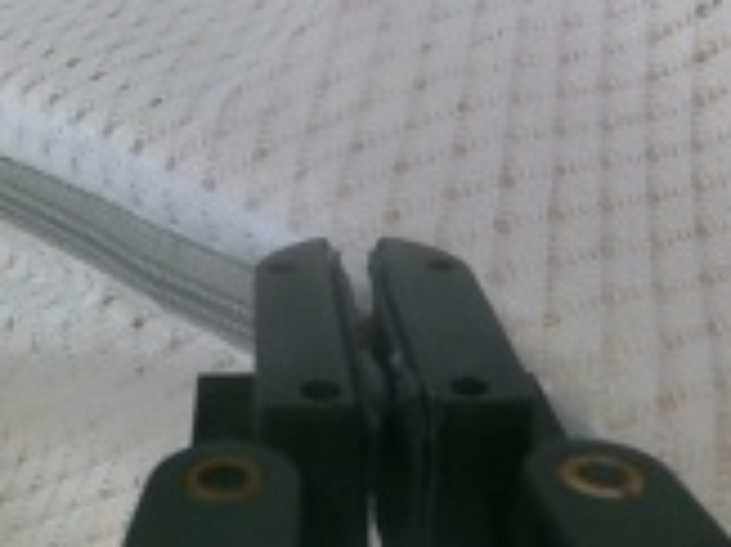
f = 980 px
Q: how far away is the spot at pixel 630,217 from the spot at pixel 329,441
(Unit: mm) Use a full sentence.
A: The segment joining the spot at pixel 329,441 and the spot at pixel 630,217 has a length of 73 mm.
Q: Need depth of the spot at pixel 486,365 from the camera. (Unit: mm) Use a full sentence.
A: The picture puts the spot at pixel 486,365 at a depth of 79 mm.
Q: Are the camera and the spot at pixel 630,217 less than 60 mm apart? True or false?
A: false
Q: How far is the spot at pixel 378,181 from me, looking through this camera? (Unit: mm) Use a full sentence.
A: Relative to the camera, the spot at pixel 378,181 sits at a depth of 141 mm.
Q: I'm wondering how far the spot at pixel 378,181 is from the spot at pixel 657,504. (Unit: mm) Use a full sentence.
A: A string stretched from the spot at pixel 657,504 to the spot at pixel 378,181 would measure 82 mm.
